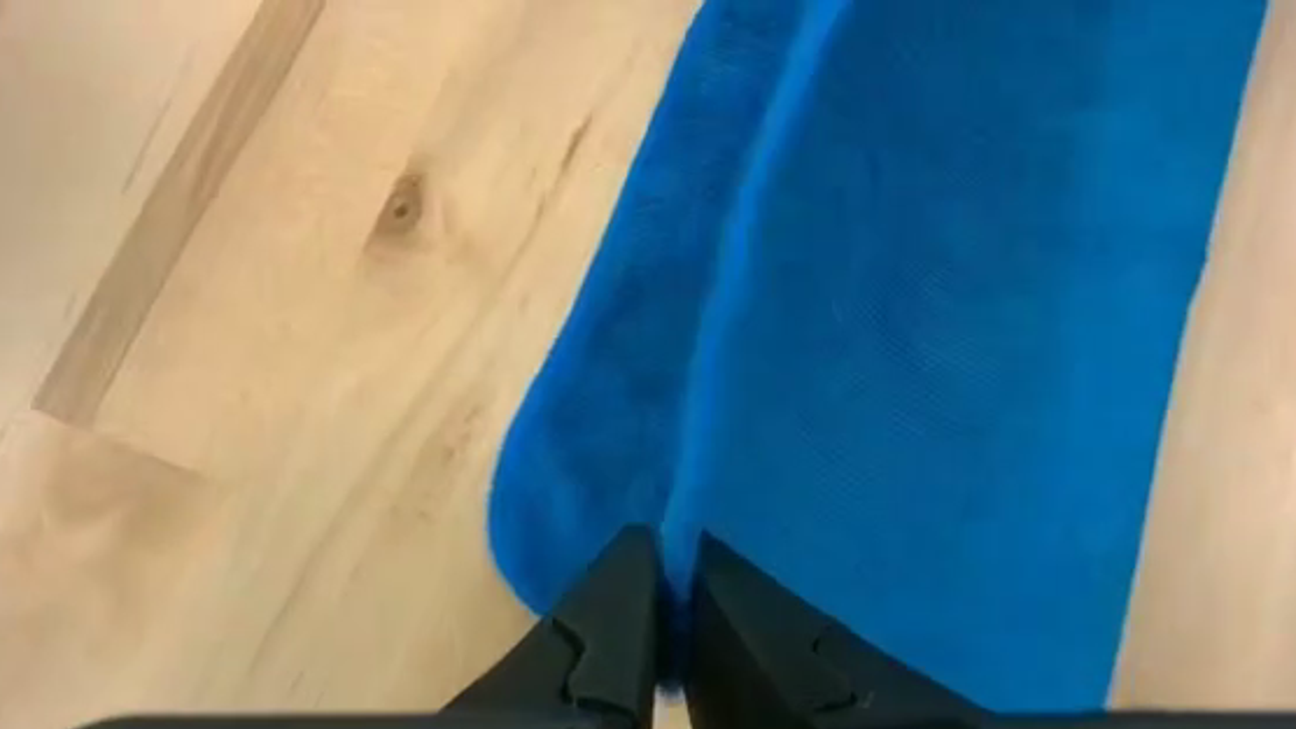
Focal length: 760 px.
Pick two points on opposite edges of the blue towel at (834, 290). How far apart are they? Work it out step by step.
Actual size ≈ 13.6 cm
Edges: (604, 237), (1170, 367)
Size in pixels = √((1170 − 604)² + (367 − 237)²) = 581 px
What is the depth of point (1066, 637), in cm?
16.0
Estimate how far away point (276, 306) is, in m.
0.153
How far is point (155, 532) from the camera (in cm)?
14.3
